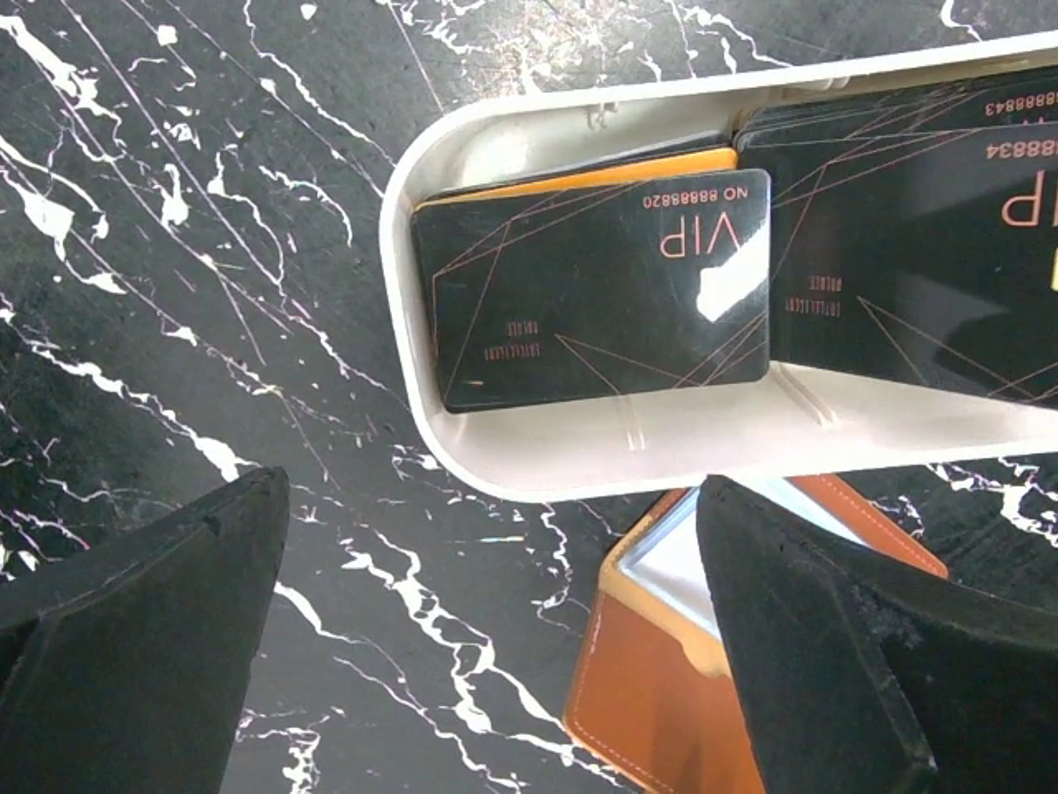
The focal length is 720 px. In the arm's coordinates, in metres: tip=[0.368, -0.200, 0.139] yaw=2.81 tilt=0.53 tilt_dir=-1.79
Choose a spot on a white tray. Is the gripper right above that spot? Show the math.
White tray: at (807, 422)
Where the gripper would land: (501, 408)
Gap right in the image ≈ 0.086 m
Gap up in the image ≈ -0.005 m
Image right, in the arm's axes = (cos(yaw), sin(yaw)) = (cos(2.81), sin(2.81)) = (-0.946, 0.326)
Image up, in the arm's axes = (-sin(yaw), cos(yaw)) = (-0.326, -0.946)
Move = gap right * image right + gap up * image up = 0.086 * (-0.946, 0.326) + (-0.005) * (-0.326, -0.946) = (-0.080, 0.033) m
New position = tip + move = (0.368, -0.200) + (-0.080, 0.033) = (0.288, -0.167) m
Length of the move = sqrt((-0.080)^2 + 0.033^2) = 0.087 m
Lined up (within 0.02 m)? 0.087 >= 0.02, so no
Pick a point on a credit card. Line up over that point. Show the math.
Credit card: at (972, 252)
Where the gripper would land: (501, 408)
Gap right in the image ≈ 0.104 m
Gap up in the image ≈ 0.046 m
Image right, in the arm's axes = (cos(yaw), sin(yaw)) = (cos(2.81), sin(2.81)) = (-0.946, 0.326)
Image up, in the arm's axes = (-sin(yaw), cos(yaw)) = (-0.326, -0.946)
Move = gap right * image right + gap up * image up = 0.104 * (-0.946, 0.326) + 0.046 * (-0.326, -0.946) = (-0.113, -0.010) m
New position = tip + move = (0.368, -0.200) + (-0.113, -0.010) = (0.255, -0.210) m
Length of the move = sqrt((-0.113)^2 + (-0.010)^2) = 0.113 m
Lined up before the move (within 0.02 m)? 0.113 >= 0.02, so no
